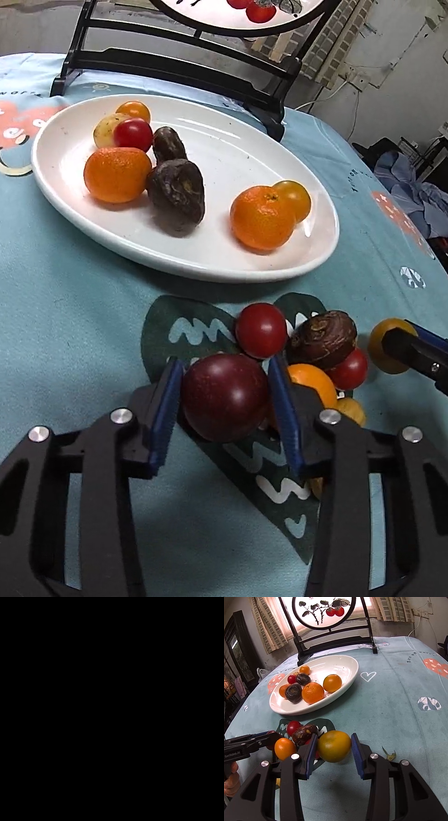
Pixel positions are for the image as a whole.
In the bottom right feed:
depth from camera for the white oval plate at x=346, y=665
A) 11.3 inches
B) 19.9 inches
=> A)
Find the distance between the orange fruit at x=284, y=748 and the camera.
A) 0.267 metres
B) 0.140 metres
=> B)
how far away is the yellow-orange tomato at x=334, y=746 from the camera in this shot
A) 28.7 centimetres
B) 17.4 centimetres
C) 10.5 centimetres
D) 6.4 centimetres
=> C)
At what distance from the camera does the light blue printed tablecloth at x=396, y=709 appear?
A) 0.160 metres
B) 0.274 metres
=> A)
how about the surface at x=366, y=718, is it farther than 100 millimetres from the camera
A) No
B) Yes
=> B)
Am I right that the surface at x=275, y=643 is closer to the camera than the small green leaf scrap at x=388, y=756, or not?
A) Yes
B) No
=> B)
